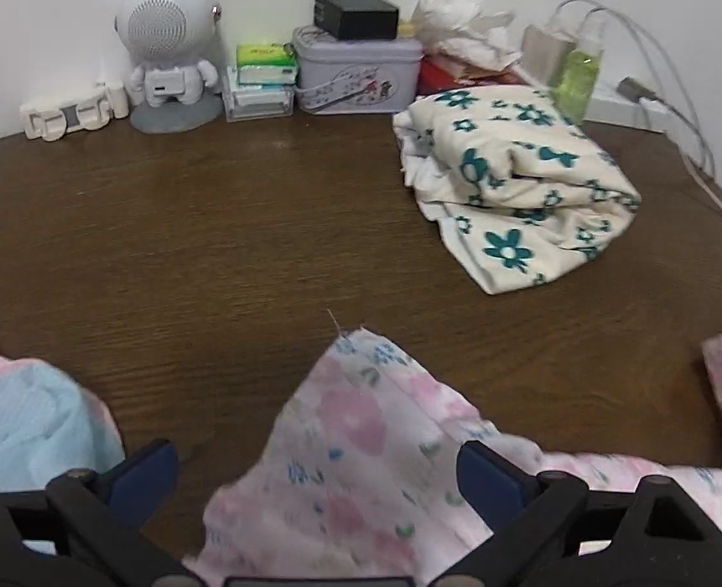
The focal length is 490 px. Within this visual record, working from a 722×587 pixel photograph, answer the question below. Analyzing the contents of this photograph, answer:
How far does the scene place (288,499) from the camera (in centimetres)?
15.4

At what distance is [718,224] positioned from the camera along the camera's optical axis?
1.215 ft

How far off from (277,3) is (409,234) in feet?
0.837

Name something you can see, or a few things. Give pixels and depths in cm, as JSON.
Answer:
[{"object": "brown wooden table", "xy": [204, 226], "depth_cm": 27.9}, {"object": "black box", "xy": [357, 18], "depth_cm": 34.6}, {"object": "pink floral garment", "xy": [360, 447], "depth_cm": 16.8}]

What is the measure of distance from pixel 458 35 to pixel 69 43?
0.343 m

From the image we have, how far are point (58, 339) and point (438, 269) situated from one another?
0.211m

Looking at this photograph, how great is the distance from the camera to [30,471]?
0.144 metres

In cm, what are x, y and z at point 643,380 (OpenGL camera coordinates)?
(15.9, -4.5, -23.3)

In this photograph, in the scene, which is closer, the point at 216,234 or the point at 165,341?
the point at 165,341

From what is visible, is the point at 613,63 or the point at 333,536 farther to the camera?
the point at 613,63

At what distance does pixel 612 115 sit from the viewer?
18.25 inches

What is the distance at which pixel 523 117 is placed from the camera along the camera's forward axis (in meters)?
0.300

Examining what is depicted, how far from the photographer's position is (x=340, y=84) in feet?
1.211

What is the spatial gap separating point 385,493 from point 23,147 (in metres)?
0.412

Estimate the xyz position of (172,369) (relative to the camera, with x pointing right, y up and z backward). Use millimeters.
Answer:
(-87, -35, -209)

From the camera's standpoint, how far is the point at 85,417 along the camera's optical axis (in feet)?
0.532

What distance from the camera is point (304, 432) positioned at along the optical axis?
17.0cm

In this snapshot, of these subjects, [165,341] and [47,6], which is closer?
[165,341]
